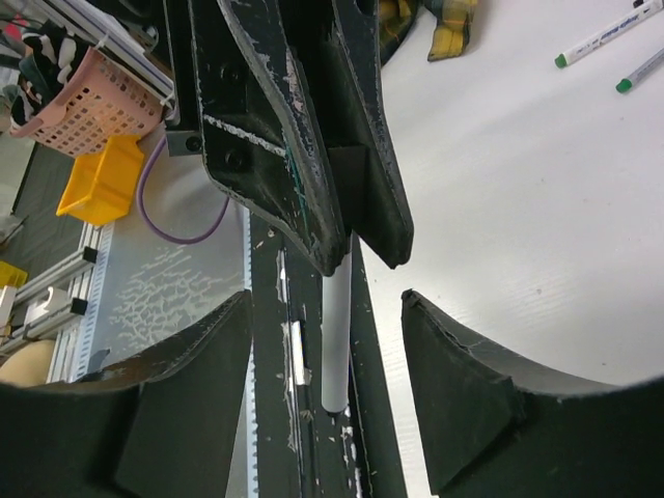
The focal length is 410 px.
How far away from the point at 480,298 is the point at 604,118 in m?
0.20

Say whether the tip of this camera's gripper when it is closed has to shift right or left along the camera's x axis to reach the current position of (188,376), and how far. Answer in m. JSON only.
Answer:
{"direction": "left", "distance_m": 0.027}

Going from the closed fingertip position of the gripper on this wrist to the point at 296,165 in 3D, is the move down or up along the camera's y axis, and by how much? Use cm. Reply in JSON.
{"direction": "up", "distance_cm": 3.9}

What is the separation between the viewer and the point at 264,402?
0.43 m

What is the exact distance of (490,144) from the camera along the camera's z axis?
1.353 ft

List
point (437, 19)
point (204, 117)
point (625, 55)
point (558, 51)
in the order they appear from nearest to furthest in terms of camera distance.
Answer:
1. point (204, 117)
2. point (625, 55)
3. point (558, 51)
4. point (437, 19)

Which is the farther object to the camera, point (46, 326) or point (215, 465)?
point (46, 326)

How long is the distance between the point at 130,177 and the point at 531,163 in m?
0.71

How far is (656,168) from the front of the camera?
322mm

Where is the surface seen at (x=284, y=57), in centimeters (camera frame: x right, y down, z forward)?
(-1.3, -5.2, 10.9)

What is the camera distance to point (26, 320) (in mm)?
814

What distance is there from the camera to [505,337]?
334 mm

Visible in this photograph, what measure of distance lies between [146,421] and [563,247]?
1.164 ft

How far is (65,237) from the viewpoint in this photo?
293.1cm

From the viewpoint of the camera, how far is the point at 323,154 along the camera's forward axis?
0.10m

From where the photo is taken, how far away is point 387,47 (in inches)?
21.13

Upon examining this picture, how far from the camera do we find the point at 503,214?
14.80 inches

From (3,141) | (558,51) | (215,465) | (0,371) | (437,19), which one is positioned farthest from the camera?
(3,141)

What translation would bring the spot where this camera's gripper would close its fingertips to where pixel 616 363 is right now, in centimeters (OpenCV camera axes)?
(20.6, 6.4, 13.8)

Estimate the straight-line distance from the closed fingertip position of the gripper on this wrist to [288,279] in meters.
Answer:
0.34

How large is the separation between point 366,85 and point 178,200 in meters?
0.64

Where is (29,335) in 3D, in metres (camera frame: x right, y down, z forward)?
(-0.567, 0.160, 0.752)

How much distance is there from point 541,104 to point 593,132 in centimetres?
6.2

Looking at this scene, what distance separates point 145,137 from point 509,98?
725mm

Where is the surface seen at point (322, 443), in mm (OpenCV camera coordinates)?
(-9, 183, 383)

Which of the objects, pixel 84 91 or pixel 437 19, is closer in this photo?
pixel 437 19

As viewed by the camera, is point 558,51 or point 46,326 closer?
point 558,51
